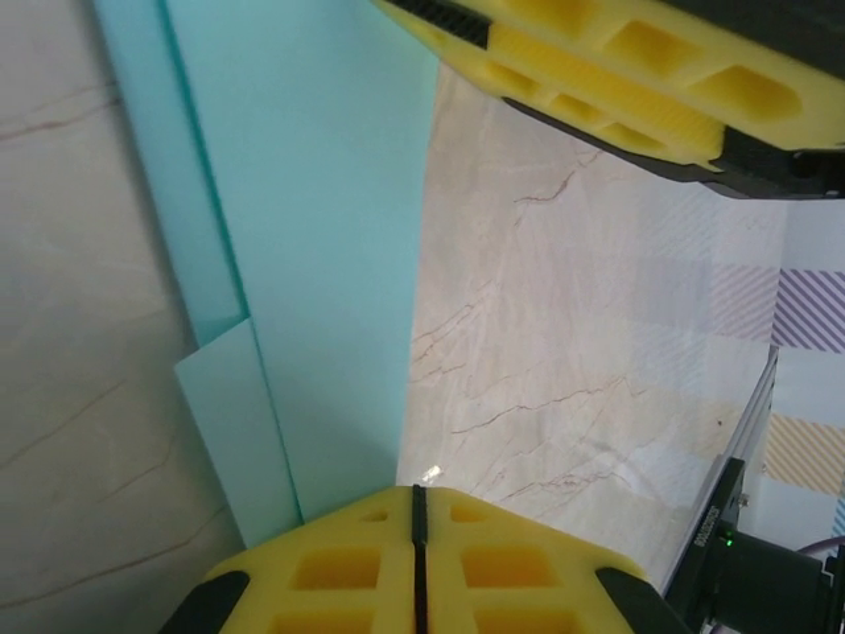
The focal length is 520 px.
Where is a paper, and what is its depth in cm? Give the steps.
Location: (221, 377)
Edges: (206, 444), (276, 426)
Apparent size = sqrt((276 - 206)^2 + (444 - 426)^2) = 72 px
Real size ≈ 1.0 cm
Distance from the camera = focal length * real size / apparent size = 520 * 1.0 / 72 = 7.2 cm
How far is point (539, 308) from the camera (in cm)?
13.1
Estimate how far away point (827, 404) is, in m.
0.559
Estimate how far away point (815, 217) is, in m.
0.516
